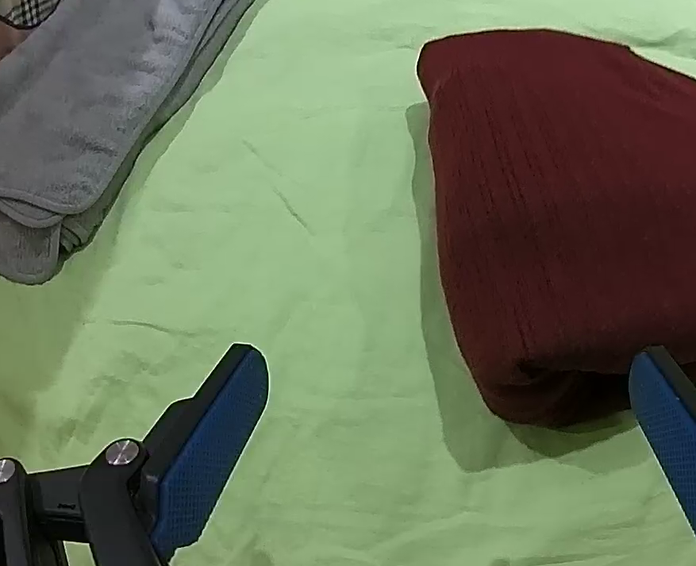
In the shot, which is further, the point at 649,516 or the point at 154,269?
the point at 154,269

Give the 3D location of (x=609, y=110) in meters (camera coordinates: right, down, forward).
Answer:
(0.146, -0.096, 0.236)

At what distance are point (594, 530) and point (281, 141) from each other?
1.091 feet

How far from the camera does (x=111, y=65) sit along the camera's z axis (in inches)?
16.46

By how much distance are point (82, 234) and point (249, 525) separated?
0.26m

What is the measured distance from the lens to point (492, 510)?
0.20 m

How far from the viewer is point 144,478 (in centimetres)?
7.8

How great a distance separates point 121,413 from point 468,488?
198mm

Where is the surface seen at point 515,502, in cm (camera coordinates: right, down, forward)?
(7.1, 10.3, 19.9)

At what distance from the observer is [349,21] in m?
0.43

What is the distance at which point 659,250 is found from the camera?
184 mm

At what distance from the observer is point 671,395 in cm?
8.2

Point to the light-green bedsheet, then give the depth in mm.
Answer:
(330, 237), 309 mm

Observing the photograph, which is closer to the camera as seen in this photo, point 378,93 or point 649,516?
point 649,516

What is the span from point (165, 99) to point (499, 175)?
13.22 inches

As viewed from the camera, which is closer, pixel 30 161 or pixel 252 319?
pixel 252 319

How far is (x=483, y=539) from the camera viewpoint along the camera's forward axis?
0.635 ft

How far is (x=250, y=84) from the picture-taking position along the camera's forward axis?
1.391 ft

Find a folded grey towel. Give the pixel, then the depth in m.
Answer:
(99, 94), 0.389 m
